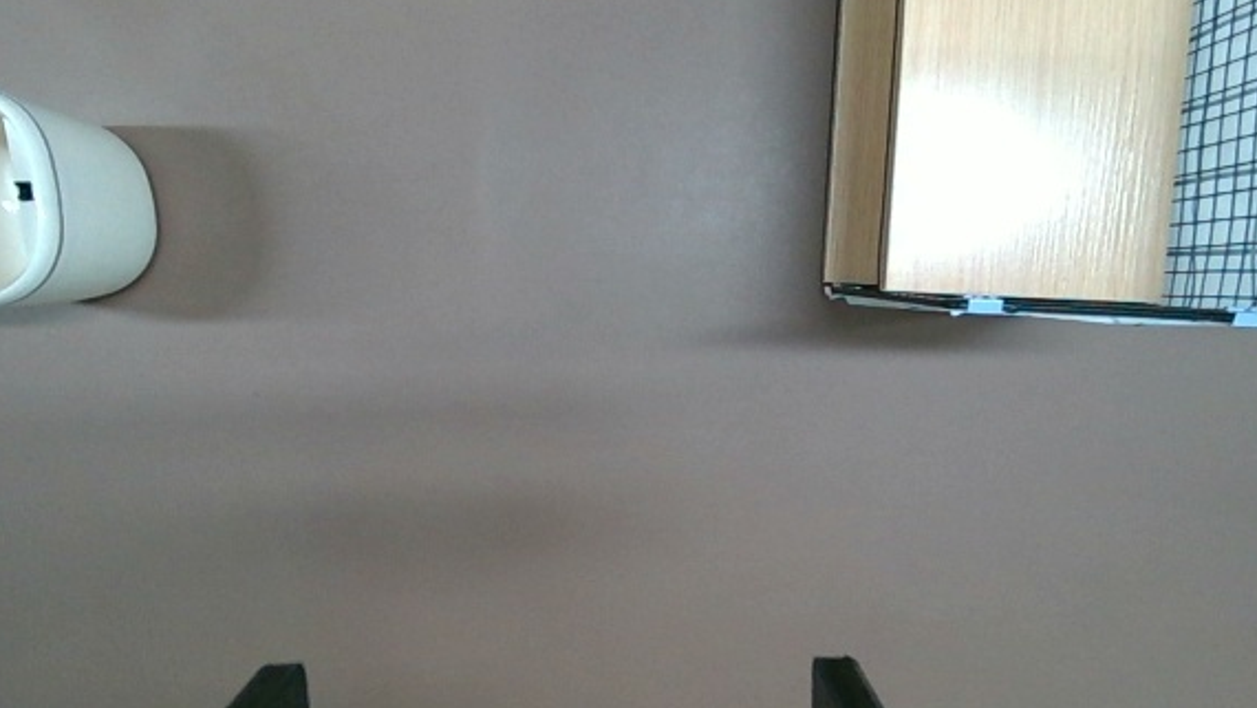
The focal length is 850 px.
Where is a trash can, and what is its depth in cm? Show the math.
Pixel: (31, 210)
Edge pixels: (31, 104), (31, 303)
Size in pixels = 303 - 104 = 199 px
Physical size ≈ 11.9 cm
Distance from the camera = focal length · physical size / size in pixels = 850 · 11.9 / 199 = 50.8 cm
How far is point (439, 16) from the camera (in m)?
0.61
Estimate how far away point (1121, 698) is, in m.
0.65
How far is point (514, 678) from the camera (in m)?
0.66
